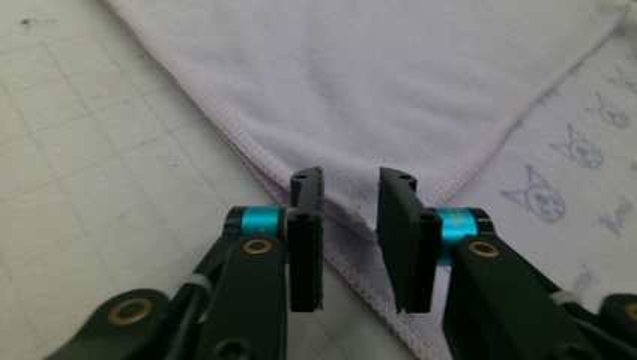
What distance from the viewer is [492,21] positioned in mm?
242

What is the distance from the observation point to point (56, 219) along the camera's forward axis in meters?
0.099

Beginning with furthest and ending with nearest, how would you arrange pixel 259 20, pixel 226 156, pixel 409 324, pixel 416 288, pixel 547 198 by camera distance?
pixel 259 20 > pixel 547 198 > pixel 226 156 > pixel 409 324 > pixel 416 288

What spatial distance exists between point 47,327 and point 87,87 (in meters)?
0.092

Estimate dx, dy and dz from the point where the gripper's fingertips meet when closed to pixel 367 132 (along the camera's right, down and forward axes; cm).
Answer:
(1.1, -2.6, 2.8)

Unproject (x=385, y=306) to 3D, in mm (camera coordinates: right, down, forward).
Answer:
(22, 41, 104)

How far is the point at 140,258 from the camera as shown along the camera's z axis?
3.84 inches

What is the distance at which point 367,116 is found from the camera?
148 mm

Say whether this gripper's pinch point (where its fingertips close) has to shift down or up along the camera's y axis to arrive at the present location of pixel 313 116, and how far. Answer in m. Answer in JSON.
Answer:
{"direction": "up", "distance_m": 0.034}

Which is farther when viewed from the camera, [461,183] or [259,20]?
[259,20]

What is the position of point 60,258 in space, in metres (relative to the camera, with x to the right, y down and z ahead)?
(-0.074, 0.023, 0.093)

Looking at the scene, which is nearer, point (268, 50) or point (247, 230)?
point (247, 230)

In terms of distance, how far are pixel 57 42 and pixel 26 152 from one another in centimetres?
6.2

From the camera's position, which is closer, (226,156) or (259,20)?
(226,156)

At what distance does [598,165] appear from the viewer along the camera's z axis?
171 millimetres

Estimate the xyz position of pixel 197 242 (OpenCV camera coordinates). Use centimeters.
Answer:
(-3.8, 2.0, 10.4)

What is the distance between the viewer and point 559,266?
5.07 inches

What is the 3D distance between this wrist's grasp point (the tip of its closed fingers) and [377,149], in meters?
0.032

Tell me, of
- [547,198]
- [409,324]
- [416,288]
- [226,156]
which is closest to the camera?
[416,288]

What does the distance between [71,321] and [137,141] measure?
0.063 meters

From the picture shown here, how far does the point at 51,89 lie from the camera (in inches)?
4.96

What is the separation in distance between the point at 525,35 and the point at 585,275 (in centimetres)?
19.1

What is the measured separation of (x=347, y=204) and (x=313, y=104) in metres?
0.062

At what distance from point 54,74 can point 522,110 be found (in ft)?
0.750

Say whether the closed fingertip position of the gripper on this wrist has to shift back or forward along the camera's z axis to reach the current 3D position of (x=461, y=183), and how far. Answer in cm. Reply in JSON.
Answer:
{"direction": "forward", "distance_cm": 1.8}

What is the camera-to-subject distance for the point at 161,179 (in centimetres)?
11.4

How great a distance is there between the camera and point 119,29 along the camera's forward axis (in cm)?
15.4
